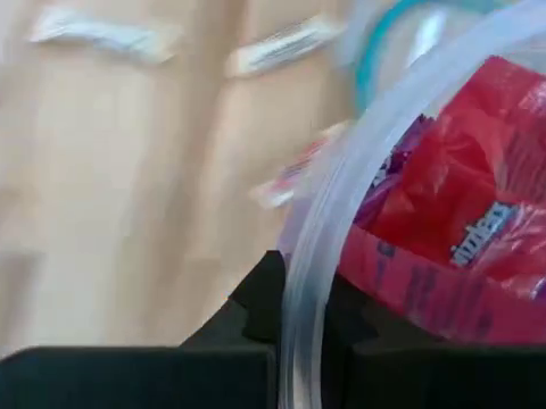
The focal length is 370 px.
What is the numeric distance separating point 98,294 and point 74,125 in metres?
0.104

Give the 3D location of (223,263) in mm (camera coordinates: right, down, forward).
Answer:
(-32, 38, 239)

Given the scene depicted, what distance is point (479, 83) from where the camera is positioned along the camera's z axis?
0.328 feet

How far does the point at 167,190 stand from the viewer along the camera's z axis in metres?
0.232

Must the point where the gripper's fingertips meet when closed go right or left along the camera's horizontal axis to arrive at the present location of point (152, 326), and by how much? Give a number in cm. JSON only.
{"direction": "left", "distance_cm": 7.9}

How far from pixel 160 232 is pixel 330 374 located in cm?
18.0

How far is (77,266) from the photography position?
0.705 feet

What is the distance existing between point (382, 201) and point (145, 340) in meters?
0.183

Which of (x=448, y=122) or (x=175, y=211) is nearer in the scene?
(x=448, y=122)

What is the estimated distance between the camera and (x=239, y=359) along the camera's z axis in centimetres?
3.5

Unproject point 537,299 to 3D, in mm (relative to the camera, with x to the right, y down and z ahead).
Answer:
(68, 24, 97)

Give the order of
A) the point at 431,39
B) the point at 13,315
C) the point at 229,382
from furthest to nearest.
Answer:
the point at 431,39
the point at 13,315
the point at 229,382

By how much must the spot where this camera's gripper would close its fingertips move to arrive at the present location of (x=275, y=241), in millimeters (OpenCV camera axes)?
(-4, 6, 139)

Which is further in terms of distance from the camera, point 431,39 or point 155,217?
point 431,39

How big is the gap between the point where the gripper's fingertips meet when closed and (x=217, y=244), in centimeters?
13.6

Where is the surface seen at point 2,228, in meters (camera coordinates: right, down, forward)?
(-0.157, 0.014, 0.205)

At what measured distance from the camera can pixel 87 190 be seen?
0.724 feet

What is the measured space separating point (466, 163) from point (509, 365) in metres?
0.073

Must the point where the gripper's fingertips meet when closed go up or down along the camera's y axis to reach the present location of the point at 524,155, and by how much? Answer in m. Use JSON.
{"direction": "up", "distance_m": 0.032}

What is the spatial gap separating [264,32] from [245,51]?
2.0 centimetres

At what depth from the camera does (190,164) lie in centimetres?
23.7

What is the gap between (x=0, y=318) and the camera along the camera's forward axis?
20.0cm

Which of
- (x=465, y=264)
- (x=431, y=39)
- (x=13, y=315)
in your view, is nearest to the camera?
(x=465, y=264)

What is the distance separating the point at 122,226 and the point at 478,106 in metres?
0.197

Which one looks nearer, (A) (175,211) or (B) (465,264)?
(B) (465,264)

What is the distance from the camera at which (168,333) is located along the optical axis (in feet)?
0.741

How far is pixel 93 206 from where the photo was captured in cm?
22.1
